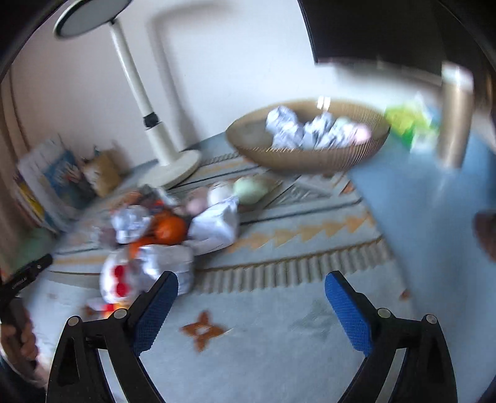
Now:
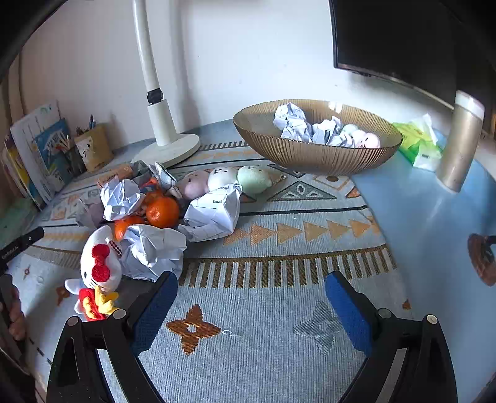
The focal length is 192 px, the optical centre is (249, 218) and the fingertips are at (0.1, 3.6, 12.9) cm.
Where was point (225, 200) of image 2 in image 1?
[223, 213]
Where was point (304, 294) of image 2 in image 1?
[301, 292]
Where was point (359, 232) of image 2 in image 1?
[354, 227]
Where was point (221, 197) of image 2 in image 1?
[219, 211]
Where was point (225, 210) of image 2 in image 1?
[224, 223]
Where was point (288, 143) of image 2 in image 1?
[278, 150]
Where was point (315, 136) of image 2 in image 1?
[304, 139]
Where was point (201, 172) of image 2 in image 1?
[201, 189]
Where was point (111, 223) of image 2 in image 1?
[125, 246]
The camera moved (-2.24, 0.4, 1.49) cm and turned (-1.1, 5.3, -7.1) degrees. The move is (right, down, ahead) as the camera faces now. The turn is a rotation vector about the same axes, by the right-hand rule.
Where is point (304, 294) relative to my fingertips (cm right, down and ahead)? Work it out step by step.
Same point in image 1: (301, 292)
Lens distortion: small
Corrected for the turn = (301, 292) rotated by (1.1, -5.3, 7.1) degrees = (273, 291)
Shift in x = 273 - 304 = -31 px
Pixels from centre = 273 - 249 = 24 px
Depth = (focal length × move right - pixels from centre × move ahead) / shift = (192 × (-2.24) - 24 × 1.49) / (-31) = (-430.08 - 35.76) / (-31) = -465.84 / (-31) = 15.0 cm
Right of the camera ≈ 4.7 cm
Down from the camera ≈ 6.5 cm
Offset = (right, down, depth) - fingertips = (4.7, 6.5, 15.0) - (0.1, 3.6, 12.9) = (4.6, 2.9, 2.1) cm
Would the fingertips close on that exact spot? no
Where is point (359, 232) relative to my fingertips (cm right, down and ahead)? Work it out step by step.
Same point in image 1: (354, 227)
Lens distortion: too large to triangulate
Depth by eye ≈ 17.9 cm
Right of the camera ≈ 11.6 cm
Down from the camera ≈ 1.4 cm
Offset = (right, down, depth) - fingertips = (11.6, 1.4, 17.9) - (0.1, 3.6, 12.9) = (11.5, -2.2, 5.0) cm
Would the fingertips close on that exact spot? no
